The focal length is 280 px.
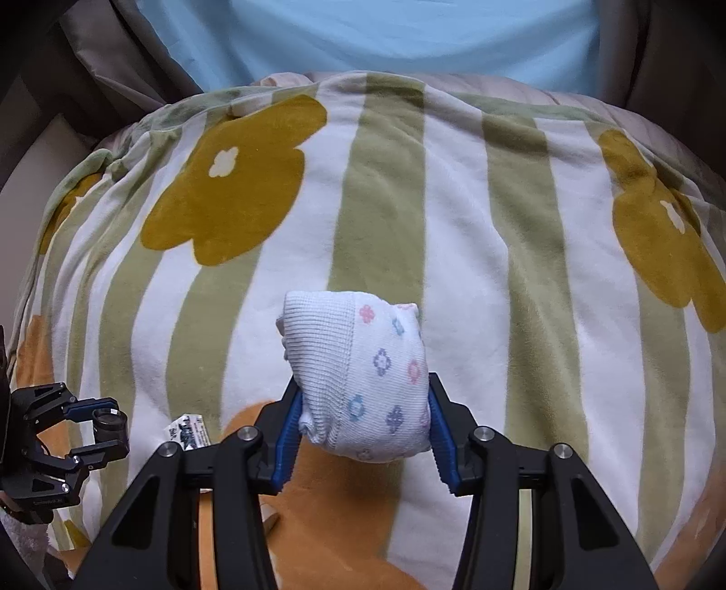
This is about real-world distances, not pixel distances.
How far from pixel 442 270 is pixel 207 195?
25.9 centimetres

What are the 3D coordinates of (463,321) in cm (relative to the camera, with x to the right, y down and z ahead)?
(6.6, 0.8, 17.7)

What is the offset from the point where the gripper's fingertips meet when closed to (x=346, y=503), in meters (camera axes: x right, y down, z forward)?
(-0.012, 0.088, 0.018)

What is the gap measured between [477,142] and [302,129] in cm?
18.8

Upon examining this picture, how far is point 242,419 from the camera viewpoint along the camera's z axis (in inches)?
6.75

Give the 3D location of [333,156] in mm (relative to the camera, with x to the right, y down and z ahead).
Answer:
(-28, -144, 234)

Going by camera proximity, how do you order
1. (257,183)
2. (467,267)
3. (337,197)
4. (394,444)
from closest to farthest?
(394,444) < (467,267) < (337,197) < (257,183)

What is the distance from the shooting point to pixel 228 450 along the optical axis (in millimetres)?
66

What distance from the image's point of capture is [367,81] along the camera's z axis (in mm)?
261

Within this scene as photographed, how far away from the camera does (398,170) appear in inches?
8.75

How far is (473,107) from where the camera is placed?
235mm

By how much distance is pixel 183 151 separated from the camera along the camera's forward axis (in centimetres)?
32.5

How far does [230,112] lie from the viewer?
30.9cm

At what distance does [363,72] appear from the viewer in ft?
0.860

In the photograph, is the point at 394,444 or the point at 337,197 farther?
the point at 337,197

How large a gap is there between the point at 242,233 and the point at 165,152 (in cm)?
32.8

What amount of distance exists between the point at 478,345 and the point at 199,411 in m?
0.211

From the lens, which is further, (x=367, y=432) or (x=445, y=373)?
(x=445, y=373)

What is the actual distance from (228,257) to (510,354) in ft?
0.775

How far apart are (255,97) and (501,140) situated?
1.104 ft

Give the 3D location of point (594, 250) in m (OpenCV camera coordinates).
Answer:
(0.195, -0.051, 0.172)

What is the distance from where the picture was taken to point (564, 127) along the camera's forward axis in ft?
0.686

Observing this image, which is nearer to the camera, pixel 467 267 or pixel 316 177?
pixel 467 267

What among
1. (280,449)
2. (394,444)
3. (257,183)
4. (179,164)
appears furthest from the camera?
(179,164)

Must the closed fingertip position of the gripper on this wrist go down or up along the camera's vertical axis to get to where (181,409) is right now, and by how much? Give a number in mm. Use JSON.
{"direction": "down", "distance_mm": 45}

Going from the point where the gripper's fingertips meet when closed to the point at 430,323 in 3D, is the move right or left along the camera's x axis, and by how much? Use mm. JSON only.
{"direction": "right", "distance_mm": 43}

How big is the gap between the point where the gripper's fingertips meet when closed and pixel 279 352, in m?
0.082
